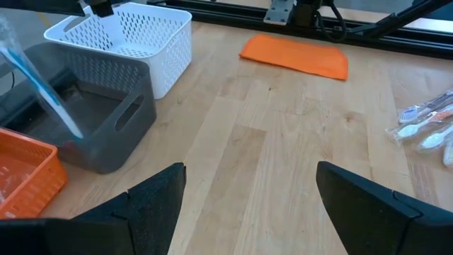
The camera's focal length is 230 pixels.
To bring the grey bin @ (100, 81) over to the orange slotted plastic bin @ (33, 177), does the robot need to move it down or up in the image?

down

Taking the grey bin @ (100, 81) as the reference, is the orange slotted plastic bin @ (33, 177) farther or closer from the camera's point of view?

closer

With the gripper camera fixed, should the grey bin @ (100, 81) be shifted right or left to centre it horizontally?

right

If the gripper wants to steer clear of the orange slotted plastic bin @ (33, 177), which way should it move laterally?

right

